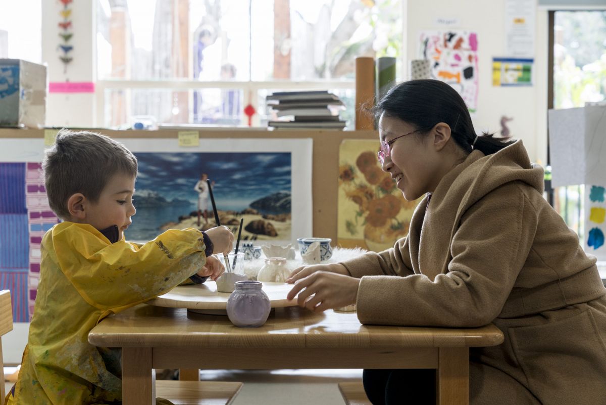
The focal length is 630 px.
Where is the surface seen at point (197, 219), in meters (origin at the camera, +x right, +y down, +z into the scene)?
(-0.47, 0.07, 2.80)

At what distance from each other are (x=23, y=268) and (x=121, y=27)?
1.87 metres

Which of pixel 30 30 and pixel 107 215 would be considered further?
pixel 30 30

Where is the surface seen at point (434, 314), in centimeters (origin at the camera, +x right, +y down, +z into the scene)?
(21, 18, 102)

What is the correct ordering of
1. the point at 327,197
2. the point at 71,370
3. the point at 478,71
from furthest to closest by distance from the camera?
1. the point at 478,71
2. the point at 327,197
3. the point at 71,370

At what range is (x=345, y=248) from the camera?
273cm

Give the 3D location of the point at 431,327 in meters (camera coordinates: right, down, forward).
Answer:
(0.21, 0.20, 1.03)

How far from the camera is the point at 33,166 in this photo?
2783mm

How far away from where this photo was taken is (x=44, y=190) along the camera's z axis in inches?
110

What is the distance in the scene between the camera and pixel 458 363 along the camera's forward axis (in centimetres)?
100

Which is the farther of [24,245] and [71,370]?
[24,245]

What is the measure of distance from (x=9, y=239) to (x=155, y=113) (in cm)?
151

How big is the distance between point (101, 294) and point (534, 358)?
78 centimetres

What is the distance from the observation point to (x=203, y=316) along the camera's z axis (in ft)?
3.73

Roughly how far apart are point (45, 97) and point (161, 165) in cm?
66

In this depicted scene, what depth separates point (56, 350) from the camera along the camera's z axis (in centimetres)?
118

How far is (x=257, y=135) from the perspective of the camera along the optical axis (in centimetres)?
279

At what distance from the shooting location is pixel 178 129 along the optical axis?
279 centimetres

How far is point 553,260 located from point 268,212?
178 centimetres

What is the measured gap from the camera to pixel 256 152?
2.79m

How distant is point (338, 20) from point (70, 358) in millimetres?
3329

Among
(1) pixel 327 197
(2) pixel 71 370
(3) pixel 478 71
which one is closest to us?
(2) pixel 71 370
